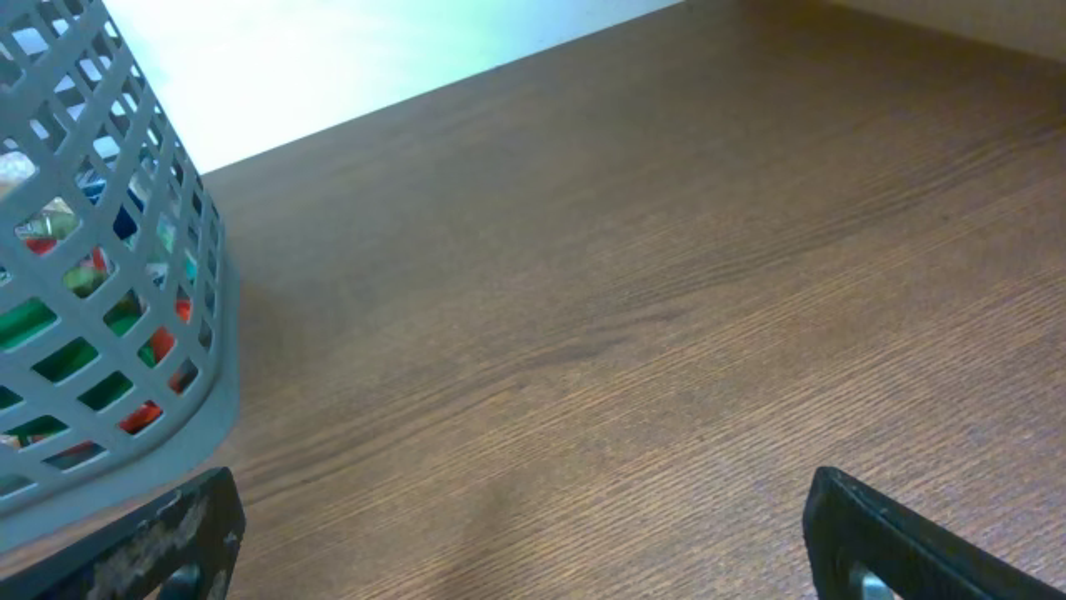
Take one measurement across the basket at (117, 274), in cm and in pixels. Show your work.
True size ≈ 25.8 cm
Opposite edges: (119, 34), (119, 500)
Size in pixels = 500 - 34 = 466 px
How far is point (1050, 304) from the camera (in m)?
0.260
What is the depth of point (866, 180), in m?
0.350
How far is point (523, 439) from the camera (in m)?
0.262
